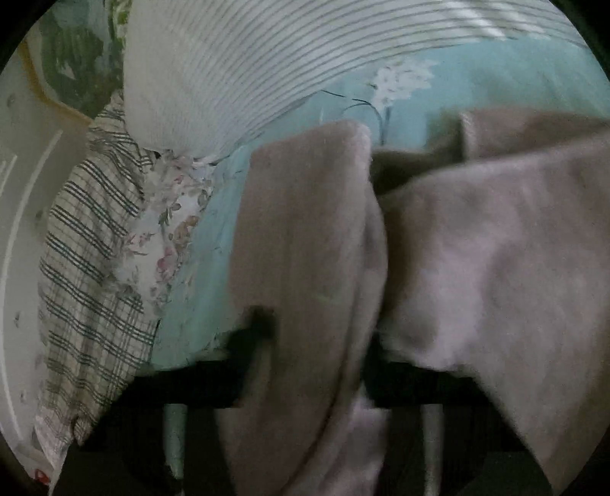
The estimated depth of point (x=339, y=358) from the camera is 86 millimeters.
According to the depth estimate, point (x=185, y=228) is 531 millimeters from the camera.
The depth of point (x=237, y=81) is 281 millimeters.
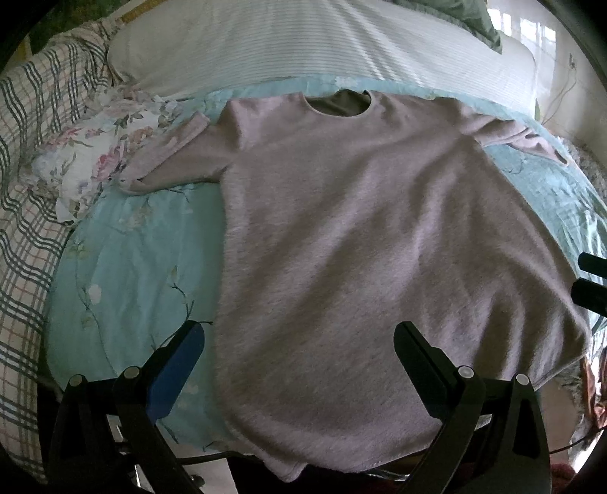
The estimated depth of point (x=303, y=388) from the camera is 171 millimeters.
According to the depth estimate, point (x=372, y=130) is 346 millimeters from the camera.
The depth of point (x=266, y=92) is 466 millimeters.
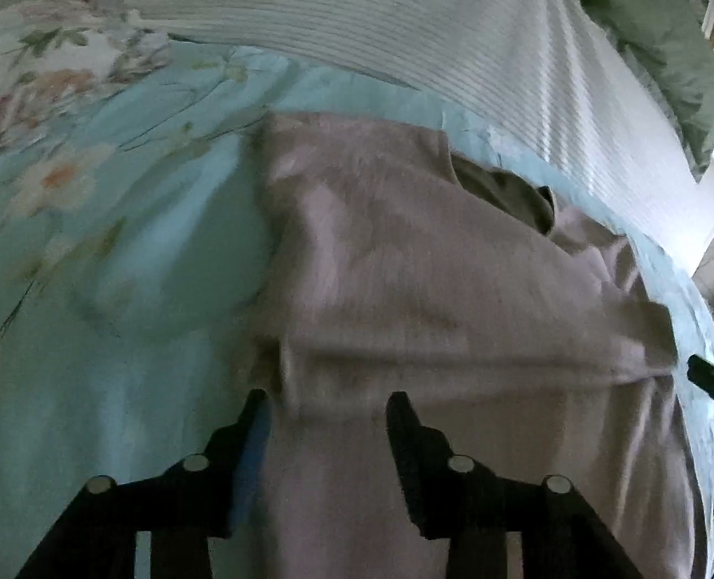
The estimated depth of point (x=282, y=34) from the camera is 333 millimeters.
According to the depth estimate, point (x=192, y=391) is 135 millimeters from the camera.
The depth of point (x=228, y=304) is 167 millimeters.
